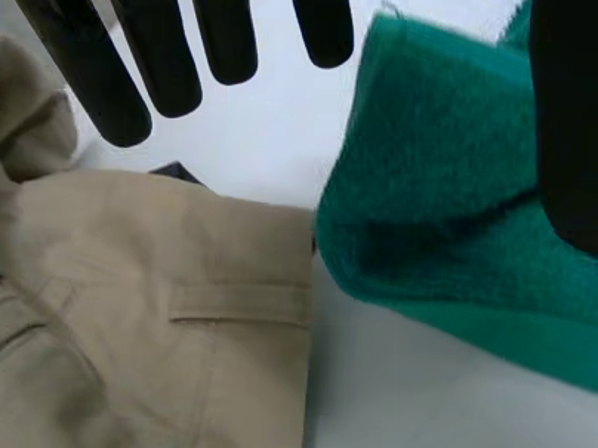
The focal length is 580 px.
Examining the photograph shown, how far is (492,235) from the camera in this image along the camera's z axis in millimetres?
190

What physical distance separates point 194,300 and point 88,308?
0.148ft

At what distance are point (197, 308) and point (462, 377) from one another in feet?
0.317

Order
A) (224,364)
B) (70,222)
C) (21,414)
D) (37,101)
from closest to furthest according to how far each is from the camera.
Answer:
(21,414) < (224,364) < (70,222) < (37,101)

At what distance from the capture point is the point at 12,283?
0.230 m

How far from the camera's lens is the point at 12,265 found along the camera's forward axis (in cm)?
23.9

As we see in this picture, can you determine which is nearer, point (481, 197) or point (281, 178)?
point (481, 197)

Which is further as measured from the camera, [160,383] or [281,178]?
[281,178]

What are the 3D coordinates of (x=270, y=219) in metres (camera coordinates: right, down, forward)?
(-0.011, -0.002, 0.228)

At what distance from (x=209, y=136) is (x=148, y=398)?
0.614ft

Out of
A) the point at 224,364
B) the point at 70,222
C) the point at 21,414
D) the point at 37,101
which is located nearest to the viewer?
the point at 21,414

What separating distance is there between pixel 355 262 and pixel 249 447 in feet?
0.229

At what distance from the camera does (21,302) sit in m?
0.183

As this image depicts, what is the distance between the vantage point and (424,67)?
0.165 meters

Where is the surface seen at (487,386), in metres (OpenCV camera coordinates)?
(0.056, 0.049, 0.173)

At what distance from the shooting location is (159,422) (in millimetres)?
191

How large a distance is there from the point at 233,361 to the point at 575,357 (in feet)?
0.355

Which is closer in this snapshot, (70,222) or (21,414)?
(21,414)

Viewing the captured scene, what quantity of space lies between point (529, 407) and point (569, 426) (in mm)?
11

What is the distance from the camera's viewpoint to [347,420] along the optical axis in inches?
7.41

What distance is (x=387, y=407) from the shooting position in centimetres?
18.5

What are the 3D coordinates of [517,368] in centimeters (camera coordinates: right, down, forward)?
(6.5, 4.3, 17.1)

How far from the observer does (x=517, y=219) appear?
18.8 centimetres
